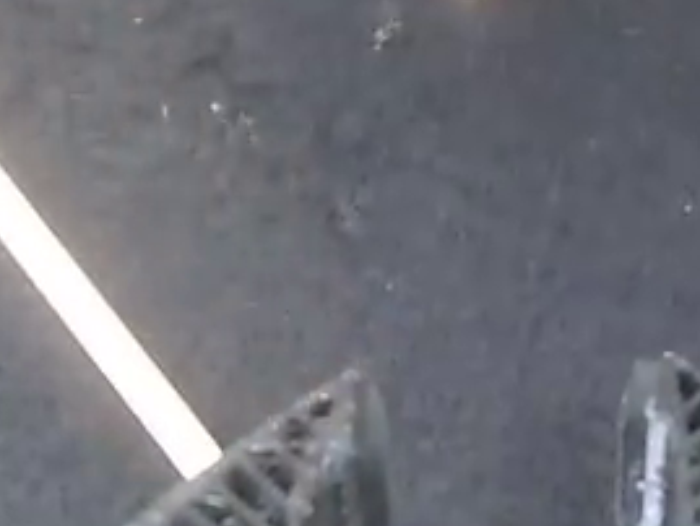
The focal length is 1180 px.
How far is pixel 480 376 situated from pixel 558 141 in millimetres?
22

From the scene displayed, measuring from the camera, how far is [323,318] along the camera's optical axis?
0.323ft

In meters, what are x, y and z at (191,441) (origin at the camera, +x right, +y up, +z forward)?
(-0.012, -0.014, 0.095)

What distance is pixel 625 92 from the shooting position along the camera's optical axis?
105 mm

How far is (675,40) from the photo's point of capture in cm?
10.7

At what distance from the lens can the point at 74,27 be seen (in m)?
0.105

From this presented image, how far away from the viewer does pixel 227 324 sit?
0.322 feet

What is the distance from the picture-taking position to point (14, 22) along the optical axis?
0.105 meters

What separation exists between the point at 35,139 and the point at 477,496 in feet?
0.154

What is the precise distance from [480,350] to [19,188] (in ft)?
0.131

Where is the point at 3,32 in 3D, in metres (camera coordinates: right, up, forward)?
(-0.029, 0.020, 0.104)

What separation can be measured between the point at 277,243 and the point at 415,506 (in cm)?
2.5

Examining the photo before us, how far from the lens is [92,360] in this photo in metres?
0.097

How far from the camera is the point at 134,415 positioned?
0.095 meters

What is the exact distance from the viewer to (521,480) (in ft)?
0.312

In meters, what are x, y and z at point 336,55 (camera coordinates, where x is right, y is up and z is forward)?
(-0.001, 0.018, 0.105)
